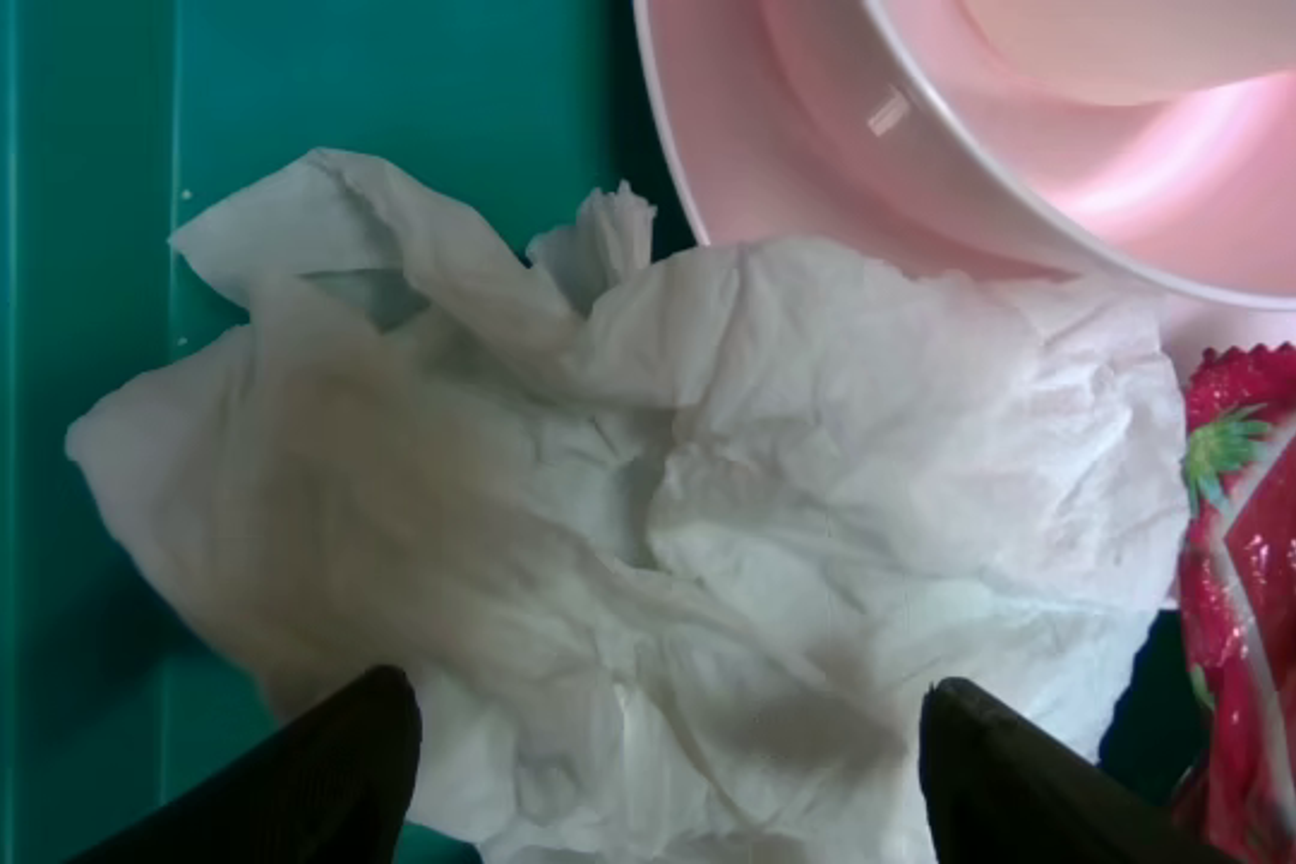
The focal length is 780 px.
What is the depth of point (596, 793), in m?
0.098
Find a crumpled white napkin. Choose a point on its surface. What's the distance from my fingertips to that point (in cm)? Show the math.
Where the fingertips would meet: at (666, 710), depth: about 9.5 cm
Crumpled white napkin: at (651, 519), depth: about 9.9 cm
Ahead = object depth - fingertip depth = 9.9 - 9.5 = 0.4 cm
Right of the fingertips: about -0.2 cm
Down from the fingertips: about -2.3 cm
Straight-line distance = sqrt(ahead^2 + right^2 + down^2) = sqrt(0.4^2 + (-0.2)^2 + (-2.3)^2) = 2.3 cm
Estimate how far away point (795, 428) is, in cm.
9.7
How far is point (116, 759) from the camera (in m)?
0.108
